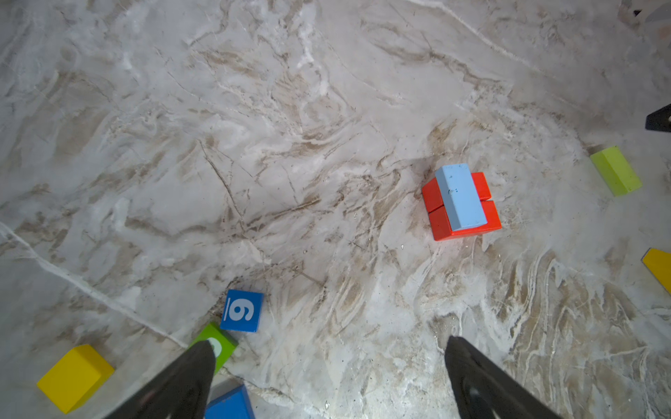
Question: What's the image-vertical offset of the yellow cube @ (80, 373) from the gripper's line in the wrist camera? Give it in inches.
Answer: The yellow cube @ (80, 373) is 3.3 inches down.

Question: Find the offset of the light blue block @ (460, 197) from the fingertip point, expressed in the gripper frame. Give it in inches.
Answer: Go 5.0 inches right, 0.2 inches up and 5.9 inches forward.

Question: Are my fingertips within 7 inches of the blue cube @ (241, 317)? Return a boolean.
Answer: true

Question: Along the tool's pointing axis, how far past the tip is the numbered green cube @ (220, 339)? Give it in inches.
Answer: Around 2.8 inches to go.

